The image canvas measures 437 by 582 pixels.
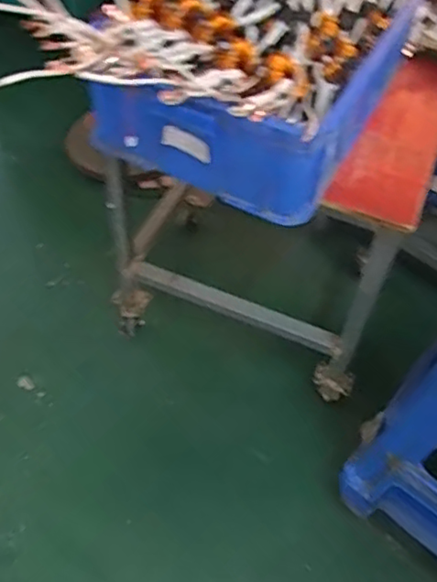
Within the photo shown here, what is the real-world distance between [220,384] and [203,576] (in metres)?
0.477

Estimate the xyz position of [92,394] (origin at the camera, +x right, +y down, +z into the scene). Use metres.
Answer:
(-0.330, 0.272, 1.653)

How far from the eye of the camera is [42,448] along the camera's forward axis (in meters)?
1.554

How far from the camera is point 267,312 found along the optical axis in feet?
4.935

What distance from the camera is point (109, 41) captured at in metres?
0.851

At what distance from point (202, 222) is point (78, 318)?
49.7cm

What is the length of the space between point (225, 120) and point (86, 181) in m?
1.235

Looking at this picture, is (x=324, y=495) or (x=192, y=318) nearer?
(x=324, y=495)

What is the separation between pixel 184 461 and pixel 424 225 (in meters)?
1.093

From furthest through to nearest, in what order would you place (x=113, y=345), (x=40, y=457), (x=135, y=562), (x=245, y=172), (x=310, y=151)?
(x=113, y=345)
(x=40, y=457)
(x=135, y=562)
(x=245, y=172)
(x=310, y=151)

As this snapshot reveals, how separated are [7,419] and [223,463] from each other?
0.553 m

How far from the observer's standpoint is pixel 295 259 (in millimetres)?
1940

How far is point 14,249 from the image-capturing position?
76.15 inches

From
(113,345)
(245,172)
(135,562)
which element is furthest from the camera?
(113,345)

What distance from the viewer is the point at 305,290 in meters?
1.929

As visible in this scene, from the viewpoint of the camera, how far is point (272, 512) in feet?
4.843

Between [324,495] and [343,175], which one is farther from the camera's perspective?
[324,495]

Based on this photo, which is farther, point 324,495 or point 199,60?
point 324,495

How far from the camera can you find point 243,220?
193.9 cm

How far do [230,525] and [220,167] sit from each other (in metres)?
0.861

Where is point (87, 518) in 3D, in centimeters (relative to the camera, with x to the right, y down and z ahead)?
(-29.5, 51.2, 144.2)

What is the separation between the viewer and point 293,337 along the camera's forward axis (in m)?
1.481

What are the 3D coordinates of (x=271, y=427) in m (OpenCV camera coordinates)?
(0.139, 0.353, 1.616)
